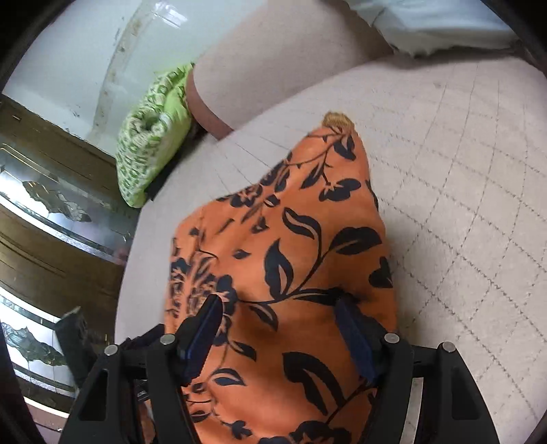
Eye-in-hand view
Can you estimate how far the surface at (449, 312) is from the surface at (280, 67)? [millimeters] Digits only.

435

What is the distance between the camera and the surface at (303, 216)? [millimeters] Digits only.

149

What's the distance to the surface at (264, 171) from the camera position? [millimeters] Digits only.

285

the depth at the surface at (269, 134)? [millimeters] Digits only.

332

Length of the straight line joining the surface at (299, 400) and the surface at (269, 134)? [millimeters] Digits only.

362

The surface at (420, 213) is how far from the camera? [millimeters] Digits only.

129

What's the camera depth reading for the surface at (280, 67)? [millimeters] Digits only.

300

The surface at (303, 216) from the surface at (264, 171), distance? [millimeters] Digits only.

161

